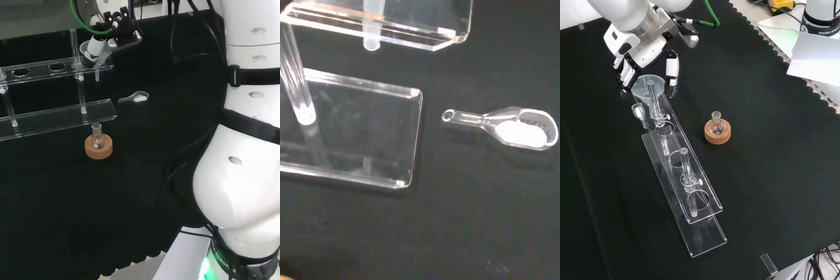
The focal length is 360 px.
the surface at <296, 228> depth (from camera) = 28.1 cm.
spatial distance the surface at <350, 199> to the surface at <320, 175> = 3.3 cm.
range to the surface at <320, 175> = 30.0 cm.
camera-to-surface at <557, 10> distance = 41.4 cm.
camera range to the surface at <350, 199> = 29.6 cm.
